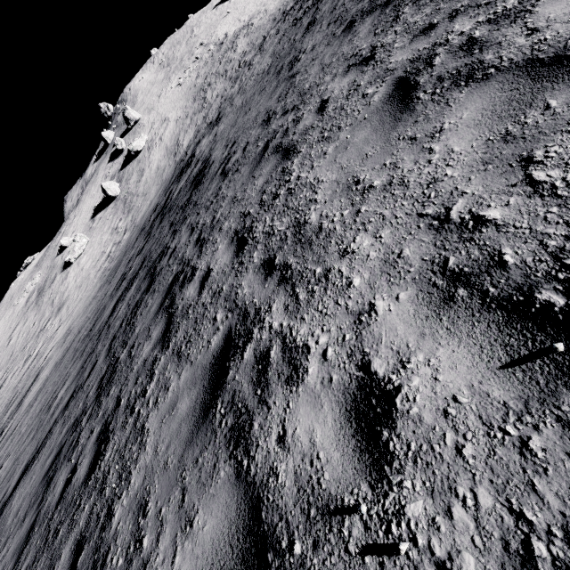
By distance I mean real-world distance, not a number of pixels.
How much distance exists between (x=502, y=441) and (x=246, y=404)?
1.92 m

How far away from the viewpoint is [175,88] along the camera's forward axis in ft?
149

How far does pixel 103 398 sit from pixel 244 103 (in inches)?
604

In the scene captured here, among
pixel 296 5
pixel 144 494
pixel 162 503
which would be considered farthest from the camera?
pixel 296 5

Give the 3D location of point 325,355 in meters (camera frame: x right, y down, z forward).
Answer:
(0.32, 0.57, 2.28)

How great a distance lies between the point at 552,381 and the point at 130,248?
23.5m

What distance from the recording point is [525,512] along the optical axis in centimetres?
115

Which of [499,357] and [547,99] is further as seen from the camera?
[547,99]

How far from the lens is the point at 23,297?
40.0 m

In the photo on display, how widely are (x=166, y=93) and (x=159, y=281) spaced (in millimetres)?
51705

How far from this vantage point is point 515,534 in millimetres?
1141

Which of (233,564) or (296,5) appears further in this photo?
(296,5)

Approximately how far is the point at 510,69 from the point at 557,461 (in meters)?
3.06

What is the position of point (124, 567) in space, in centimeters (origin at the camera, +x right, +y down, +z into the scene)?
(-148, 261, 263)

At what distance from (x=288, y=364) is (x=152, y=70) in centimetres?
8214

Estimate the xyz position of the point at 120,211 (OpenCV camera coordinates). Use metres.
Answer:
(-19.80, -8.85, 34.34)

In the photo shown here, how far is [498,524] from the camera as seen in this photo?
3.89ft

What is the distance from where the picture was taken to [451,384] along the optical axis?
1.57 meters

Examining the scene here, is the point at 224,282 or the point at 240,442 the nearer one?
the point at 240,442

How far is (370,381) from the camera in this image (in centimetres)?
190

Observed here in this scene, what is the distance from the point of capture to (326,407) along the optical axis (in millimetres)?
2033

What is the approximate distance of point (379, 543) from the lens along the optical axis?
1419 millimetres

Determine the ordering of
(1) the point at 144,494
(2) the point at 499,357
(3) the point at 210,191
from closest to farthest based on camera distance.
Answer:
(2) the point at 499,357 < (1) the point at 144,494 < (3) the point at 210,191
